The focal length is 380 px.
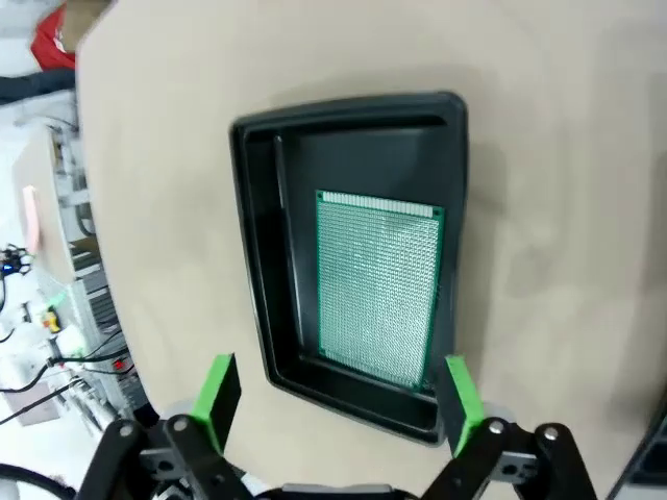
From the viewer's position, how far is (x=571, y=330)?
6.40 inches

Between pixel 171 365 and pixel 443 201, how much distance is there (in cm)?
39.8

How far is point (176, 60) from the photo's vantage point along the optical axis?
266mm

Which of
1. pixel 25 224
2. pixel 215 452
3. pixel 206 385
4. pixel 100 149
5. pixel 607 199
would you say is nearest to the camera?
pixel 215 452

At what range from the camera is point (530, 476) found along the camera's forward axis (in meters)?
0.08

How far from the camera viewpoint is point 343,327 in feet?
0.81

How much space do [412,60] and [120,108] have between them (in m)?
0.33

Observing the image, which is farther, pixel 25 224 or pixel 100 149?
pixel 25 224

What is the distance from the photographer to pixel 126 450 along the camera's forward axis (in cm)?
8.1

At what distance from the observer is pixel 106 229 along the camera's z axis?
1.430 ft

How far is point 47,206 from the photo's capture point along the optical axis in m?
1.11

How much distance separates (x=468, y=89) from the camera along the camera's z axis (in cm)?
15.8

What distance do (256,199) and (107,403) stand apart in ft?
5.31

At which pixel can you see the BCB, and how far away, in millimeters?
(377, 286), 221 millimeters

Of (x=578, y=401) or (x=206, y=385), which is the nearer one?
(x=206, y=385)

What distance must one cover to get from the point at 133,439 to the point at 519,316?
0.593 feet

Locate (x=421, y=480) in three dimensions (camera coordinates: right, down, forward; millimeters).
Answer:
(70, 175, 253)

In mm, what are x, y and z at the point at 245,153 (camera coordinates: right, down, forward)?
(-52, -63, 213)
